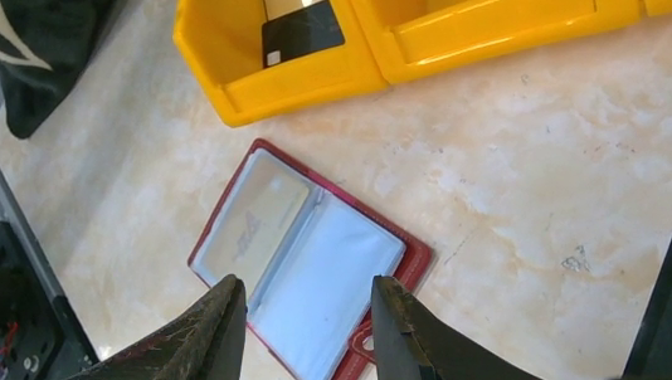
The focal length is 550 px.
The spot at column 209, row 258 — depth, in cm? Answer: 36.8
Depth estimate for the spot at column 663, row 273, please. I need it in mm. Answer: 220
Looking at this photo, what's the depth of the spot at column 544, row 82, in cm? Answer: 27.1
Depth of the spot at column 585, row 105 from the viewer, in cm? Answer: 25.7
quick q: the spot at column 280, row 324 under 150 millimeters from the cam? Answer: no
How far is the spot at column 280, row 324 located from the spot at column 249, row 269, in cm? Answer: 4.2
